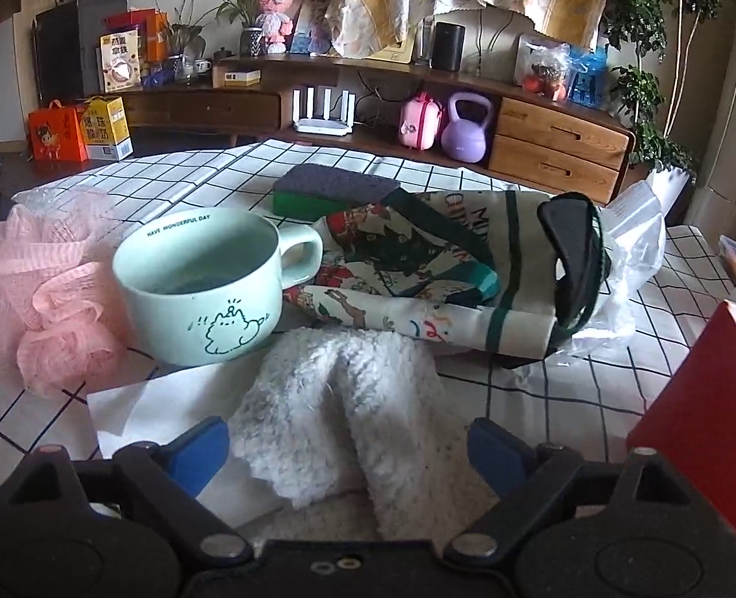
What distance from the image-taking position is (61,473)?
0.063m

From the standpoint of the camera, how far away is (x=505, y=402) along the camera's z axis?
0.782ft

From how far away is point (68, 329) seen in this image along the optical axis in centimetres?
18.7

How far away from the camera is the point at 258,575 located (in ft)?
0.158

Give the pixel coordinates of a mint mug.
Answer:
(199, 288)

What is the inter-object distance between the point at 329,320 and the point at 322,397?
68mm

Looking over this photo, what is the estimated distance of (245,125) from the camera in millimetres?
1695

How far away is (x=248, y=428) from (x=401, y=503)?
0.069 m

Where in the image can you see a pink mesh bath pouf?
(33,288)

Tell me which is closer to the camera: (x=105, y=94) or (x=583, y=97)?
(x=583, y=97)

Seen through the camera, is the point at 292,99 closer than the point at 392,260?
No

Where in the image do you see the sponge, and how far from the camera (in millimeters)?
(331, 188), 381 millimeters

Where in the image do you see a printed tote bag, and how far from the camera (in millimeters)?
[417,271], 278 millimeters

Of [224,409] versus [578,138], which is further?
[578,138]

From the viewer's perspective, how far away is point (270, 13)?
1.584 m

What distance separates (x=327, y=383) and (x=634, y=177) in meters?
1.652

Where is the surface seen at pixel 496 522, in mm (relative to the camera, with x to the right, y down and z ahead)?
(22, 36, 61)

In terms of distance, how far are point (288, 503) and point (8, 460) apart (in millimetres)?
163

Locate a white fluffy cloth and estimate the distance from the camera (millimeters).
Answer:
(343, 391), 177 millimeters

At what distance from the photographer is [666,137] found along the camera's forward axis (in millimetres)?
1299

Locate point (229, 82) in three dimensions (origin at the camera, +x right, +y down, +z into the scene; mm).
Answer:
(-586, -945, 1617)

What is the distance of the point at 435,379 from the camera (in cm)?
20.8
